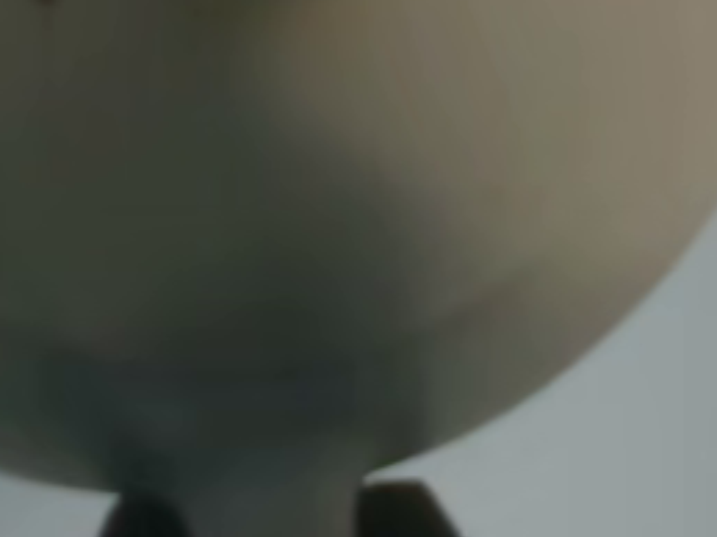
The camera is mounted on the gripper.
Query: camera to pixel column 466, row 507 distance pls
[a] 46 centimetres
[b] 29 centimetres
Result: a
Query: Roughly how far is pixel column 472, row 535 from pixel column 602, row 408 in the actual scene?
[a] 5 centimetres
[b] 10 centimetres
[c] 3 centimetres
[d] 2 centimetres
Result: a
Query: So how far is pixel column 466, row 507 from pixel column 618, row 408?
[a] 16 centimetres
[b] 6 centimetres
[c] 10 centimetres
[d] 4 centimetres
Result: b
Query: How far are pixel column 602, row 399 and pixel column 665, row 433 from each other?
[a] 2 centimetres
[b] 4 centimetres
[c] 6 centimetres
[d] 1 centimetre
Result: b
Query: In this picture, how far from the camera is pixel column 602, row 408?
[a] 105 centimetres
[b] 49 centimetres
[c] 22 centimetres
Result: b
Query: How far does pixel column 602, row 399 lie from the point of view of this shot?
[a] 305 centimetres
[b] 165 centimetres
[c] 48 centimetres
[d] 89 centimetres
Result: c
